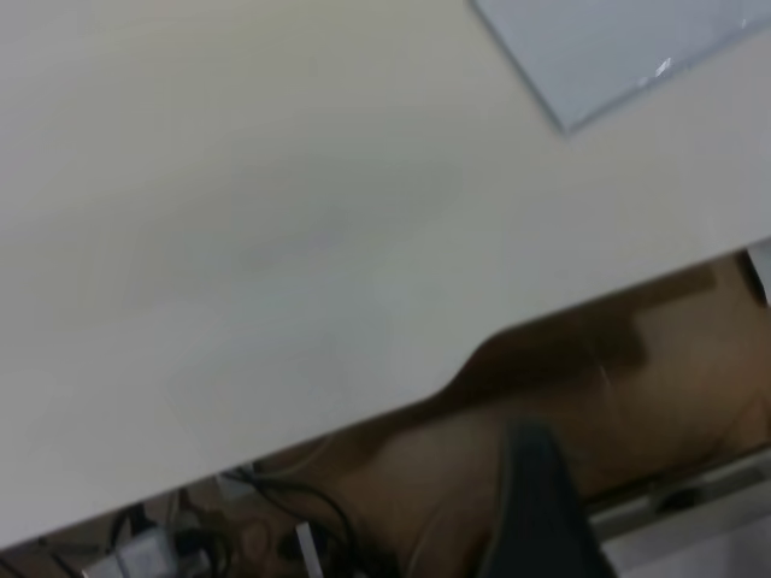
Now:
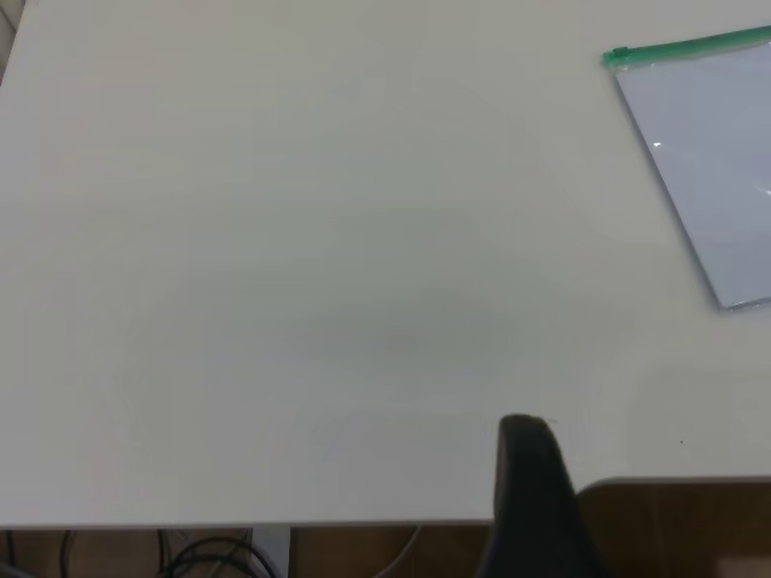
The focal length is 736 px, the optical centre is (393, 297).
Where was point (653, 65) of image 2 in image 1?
out of view
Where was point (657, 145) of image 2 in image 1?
out of view
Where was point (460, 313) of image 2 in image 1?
[311, 219]
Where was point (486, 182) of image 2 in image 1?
[293, 64]
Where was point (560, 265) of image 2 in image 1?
[397, 134]
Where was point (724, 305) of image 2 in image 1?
[566, 124]
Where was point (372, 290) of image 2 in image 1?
[213, 224]
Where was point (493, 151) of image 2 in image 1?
[290, 24]
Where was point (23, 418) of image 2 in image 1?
out of view
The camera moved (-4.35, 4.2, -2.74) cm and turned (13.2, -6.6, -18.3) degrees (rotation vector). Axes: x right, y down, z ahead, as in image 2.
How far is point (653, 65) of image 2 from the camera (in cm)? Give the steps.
Same point in image 1: out of view, so can't triangulate
Estimated depth: about 59.6 cm
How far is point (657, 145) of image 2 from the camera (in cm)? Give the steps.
Same point in image 1: out of view, so can't triangulate
Estimated depth: about 56.3 cm
